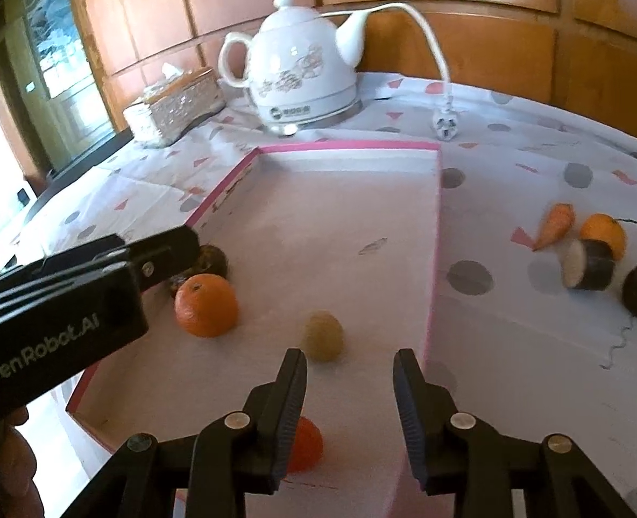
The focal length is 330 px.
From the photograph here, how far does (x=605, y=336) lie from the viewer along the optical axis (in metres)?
0.144

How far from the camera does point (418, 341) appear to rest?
0.171 metres

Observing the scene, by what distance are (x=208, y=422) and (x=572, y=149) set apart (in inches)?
17.15

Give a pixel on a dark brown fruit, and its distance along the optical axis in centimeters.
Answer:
(211,260), 22.6 centimeters

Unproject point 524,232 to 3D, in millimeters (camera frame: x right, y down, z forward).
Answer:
(156, -21, 217)

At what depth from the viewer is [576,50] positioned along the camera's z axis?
0.859 ft

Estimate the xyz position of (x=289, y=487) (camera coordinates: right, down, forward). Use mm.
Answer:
(-16, 106, 128)

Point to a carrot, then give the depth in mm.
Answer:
(556,225), 204 mm

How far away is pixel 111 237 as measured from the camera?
156 millimetres

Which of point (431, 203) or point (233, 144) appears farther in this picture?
point (233, 144)

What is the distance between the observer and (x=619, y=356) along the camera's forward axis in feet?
0.434

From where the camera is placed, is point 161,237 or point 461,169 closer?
point 161,237

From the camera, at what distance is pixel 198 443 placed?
0.067 meters

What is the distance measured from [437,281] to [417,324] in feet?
0.118

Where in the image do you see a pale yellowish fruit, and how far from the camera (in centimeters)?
(323, 336), 16.4 centimeters

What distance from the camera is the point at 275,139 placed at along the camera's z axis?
0.421m

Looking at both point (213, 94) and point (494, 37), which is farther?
point (213, 94)

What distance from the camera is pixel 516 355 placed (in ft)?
0.504

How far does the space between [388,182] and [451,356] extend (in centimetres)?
17.1

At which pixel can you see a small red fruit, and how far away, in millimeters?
[305, 444], 123 millimeters

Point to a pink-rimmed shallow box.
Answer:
(434, 238)

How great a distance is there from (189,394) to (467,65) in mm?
500
